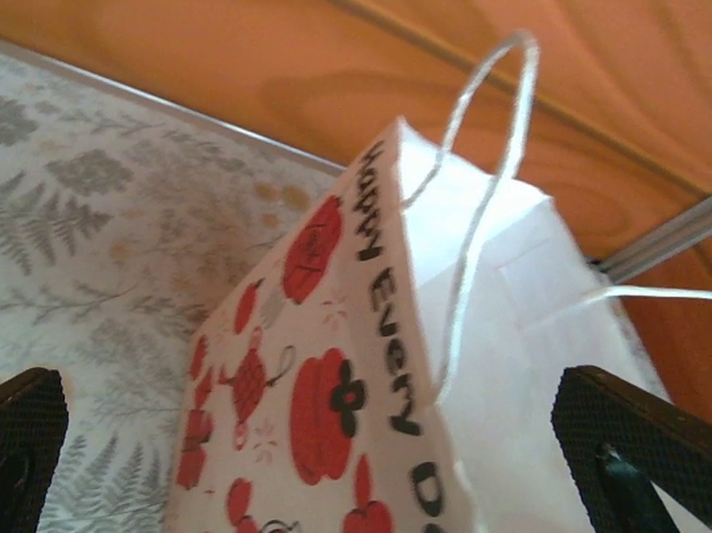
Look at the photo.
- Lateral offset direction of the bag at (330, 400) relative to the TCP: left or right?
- right
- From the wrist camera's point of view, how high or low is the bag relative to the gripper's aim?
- 9.8 centimeters down
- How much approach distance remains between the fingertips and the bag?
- roughly 9.2 centimeters
